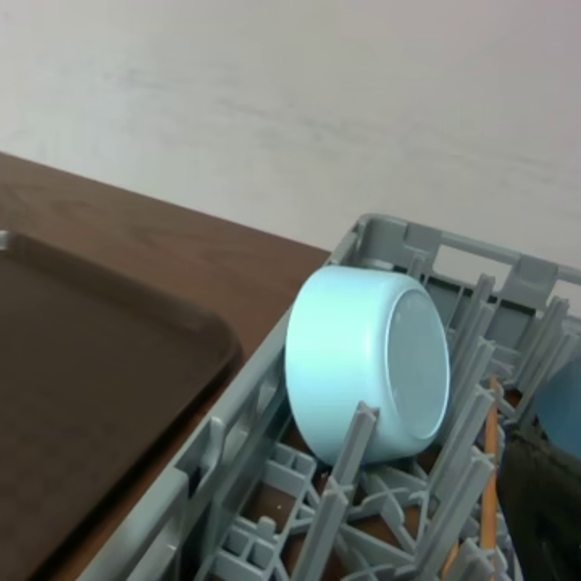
How far are you from the white bowl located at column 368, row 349? Measure from the fingertips.

about 177 millimetres

